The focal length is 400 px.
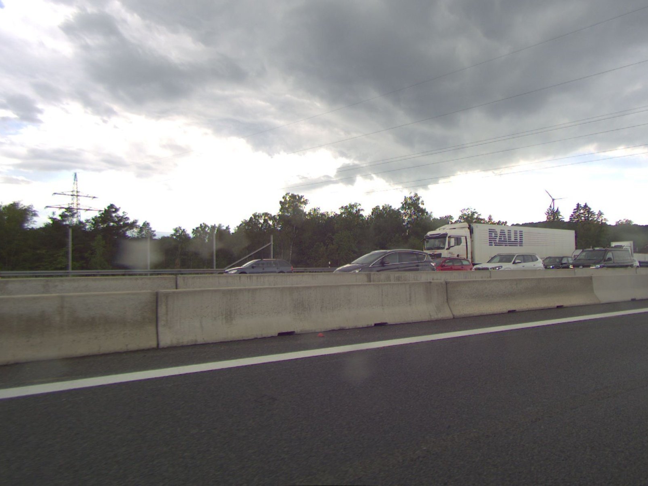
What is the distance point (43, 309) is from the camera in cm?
531

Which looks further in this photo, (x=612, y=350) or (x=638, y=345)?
(x=638, y=345)

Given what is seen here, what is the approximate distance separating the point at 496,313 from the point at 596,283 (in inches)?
197

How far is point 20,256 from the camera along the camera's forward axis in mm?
55558

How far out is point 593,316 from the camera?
8935 mm

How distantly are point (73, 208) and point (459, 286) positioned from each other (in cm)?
6359

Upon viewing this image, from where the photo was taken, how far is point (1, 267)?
1658cm

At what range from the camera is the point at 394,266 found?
16.0 meters

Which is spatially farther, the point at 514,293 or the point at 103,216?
the point at 103,216

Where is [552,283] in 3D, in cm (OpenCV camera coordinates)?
(630, 107, 1084)

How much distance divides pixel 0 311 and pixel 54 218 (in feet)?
200

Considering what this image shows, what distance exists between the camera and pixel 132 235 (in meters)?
62.7

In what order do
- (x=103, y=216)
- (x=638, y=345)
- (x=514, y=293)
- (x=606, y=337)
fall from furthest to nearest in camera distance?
(x=103, y=216), (x=514, y=293), (x=606, y=337), (x=638, y=345)

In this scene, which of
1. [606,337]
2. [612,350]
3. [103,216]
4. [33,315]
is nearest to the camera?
[33,315]

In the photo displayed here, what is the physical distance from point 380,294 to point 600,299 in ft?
26.4

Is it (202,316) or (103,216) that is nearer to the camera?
(202,316)

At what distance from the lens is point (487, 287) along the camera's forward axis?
31.6ft

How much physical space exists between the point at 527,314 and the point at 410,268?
523 cm

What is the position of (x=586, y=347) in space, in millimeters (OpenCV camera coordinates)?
(4088, 1561, 6105)

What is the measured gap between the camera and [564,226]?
35.5 meters

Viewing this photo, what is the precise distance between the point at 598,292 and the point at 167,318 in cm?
1218

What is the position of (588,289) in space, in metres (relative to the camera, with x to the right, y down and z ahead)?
(7.91, 1.34, 11.73)

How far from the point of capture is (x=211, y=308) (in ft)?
20.9
